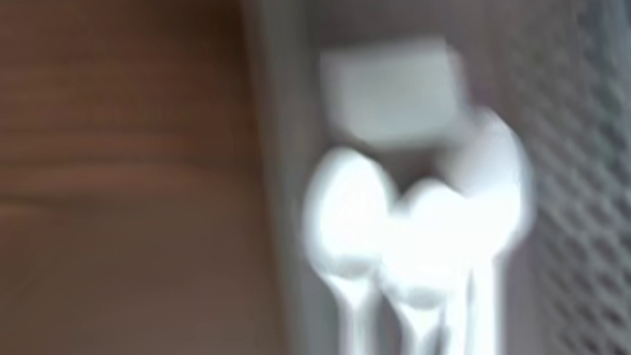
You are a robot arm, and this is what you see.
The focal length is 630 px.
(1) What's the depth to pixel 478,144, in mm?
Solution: 280 millimetres.
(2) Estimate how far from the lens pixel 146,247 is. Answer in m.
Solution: 0.285 metres.
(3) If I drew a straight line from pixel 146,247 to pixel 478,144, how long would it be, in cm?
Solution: 15.6 centimetres.
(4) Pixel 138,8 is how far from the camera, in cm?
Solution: 29.8 centimetres.
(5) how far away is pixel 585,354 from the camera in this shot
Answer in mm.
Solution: 283 millimetres.
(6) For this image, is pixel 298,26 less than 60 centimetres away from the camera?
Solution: Yes.
